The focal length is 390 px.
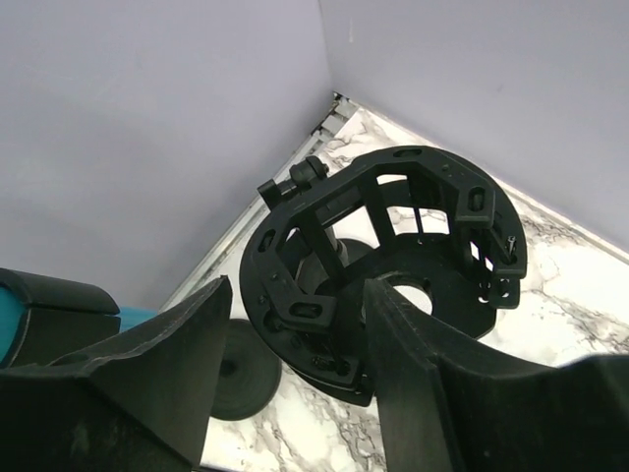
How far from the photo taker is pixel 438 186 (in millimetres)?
147

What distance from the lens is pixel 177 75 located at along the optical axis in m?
0.326

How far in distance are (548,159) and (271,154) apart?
327 mm

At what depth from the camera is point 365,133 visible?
0.507 metres

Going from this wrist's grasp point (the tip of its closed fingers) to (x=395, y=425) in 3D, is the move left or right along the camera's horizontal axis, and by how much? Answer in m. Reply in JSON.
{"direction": "right", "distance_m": 0.027}

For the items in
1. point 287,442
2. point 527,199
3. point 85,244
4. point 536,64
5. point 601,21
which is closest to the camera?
point 601,21

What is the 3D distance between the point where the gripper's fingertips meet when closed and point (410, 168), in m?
0.065

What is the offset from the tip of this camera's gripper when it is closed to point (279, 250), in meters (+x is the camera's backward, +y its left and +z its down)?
(-0.004, 0.009, -0.015)

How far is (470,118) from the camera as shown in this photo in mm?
416

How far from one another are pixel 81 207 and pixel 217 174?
16.1 centimetres

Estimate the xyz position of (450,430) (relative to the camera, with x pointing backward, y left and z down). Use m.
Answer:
(-0.062, -0.022, 0.031)

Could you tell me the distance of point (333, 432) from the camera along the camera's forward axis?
40.3cm

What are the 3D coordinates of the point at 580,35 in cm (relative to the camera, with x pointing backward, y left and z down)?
(-27.2, -18.8, -14.6)

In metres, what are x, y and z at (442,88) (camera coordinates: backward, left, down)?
(-0.407, -0.134, -0.161)

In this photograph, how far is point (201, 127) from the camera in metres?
0.386

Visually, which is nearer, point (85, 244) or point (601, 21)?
point (601, 21)

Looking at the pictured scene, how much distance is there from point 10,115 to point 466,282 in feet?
0.941

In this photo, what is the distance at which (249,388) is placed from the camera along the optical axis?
415mm

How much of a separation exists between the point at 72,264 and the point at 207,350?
302 mm

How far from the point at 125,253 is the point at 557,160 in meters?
0.451

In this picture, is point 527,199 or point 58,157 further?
point 527,199

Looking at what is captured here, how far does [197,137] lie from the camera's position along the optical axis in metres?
0.389

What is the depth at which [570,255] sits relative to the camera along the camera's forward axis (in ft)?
1.387

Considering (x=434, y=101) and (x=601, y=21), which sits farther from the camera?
(x=434, y=101)

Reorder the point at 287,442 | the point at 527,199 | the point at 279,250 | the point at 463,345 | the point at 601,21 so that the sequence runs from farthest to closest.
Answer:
the point at 527,199 > the point at 287,442 > the point at 601,21 > the point at 279,250 > the point at 463,345

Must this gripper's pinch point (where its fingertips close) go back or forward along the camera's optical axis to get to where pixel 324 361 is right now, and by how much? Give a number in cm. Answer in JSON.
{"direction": "back", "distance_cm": 2.1}

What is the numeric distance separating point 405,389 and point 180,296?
17.94 inches
